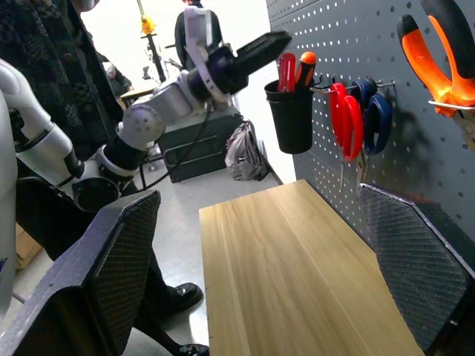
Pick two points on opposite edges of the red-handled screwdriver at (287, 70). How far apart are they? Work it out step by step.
Actual size: about 5.3 cm
Opposite edges: (287, 53), (287, 91)
Apparent size = 91 - 53 = 38 px
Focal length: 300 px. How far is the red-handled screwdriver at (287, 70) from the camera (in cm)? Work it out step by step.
Distance = focal length * actual size / apparent size = 300 * 5.3 / 38 = 41.8 cm
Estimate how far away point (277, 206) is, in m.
0.680
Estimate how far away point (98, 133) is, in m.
0.721
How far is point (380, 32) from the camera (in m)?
0.321
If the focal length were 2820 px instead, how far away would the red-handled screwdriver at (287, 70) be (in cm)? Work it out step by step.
Distance = focal length * actual size / apparent size = 2820 * 5.3 / 38 = 393.3 cm
